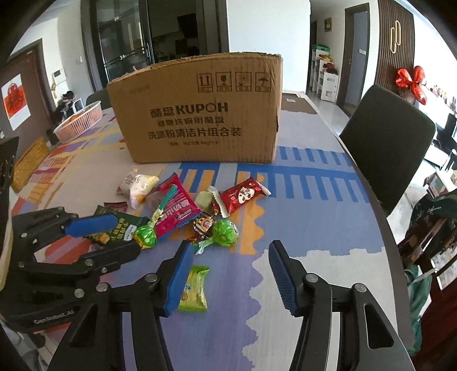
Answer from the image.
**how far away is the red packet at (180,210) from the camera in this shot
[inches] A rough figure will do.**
7 in.

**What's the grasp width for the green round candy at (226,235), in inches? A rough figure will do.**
1 in.

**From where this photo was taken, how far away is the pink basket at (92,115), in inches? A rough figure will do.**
19 in.

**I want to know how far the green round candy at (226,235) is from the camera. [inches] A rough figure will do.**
6 in.

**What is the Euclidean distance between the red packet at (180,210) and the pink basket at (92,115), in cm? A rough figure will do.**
67 cm.

